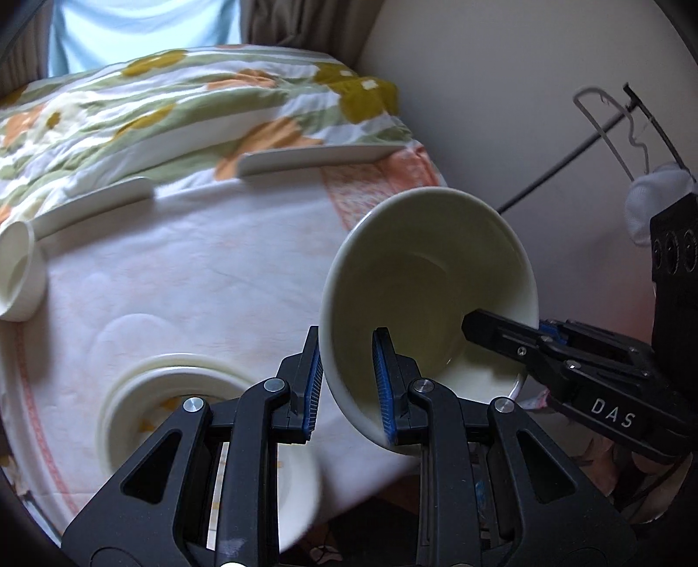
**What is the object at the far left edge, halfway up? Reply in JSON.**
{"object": "white cup"}

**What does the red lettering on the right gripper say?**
The lettering is white, not red, and it reads "DAS".

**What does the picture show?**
Black grippers hold a cream bowl beside a surface covered with a white cloth, with other dishes on it and a floral, striped bedspread behind.

**Is the large cream bowl at (430,279) nearer than 10 cm to the camera or not?**
No.

